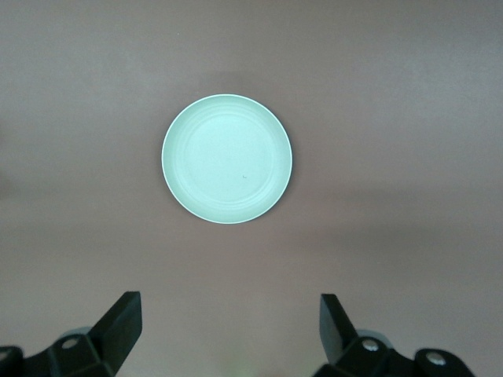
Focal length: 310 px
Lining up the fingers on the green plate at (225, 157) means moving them 3.5 cm to the left and 7.3 cm up.
